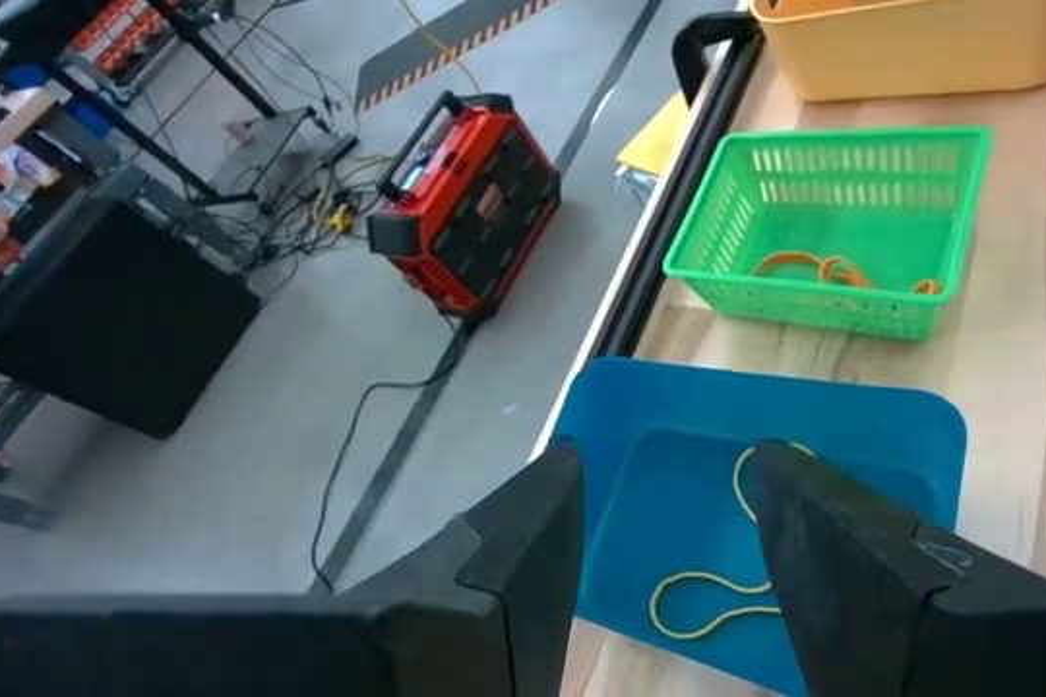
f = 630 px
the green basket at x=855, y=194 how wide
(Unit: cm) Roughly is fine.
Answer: 15 cm
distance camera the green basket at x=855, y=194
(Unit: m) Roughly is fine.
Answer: 0.38 m
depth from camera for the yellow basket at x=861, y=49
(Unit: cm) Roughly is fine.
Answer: 40 cm
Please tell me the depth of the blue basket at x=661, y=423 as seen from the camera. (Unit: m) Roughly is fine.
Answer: 0.36 m
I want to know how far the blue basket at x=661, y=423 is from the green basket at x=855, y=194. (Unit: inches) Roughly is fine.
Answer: 7 in
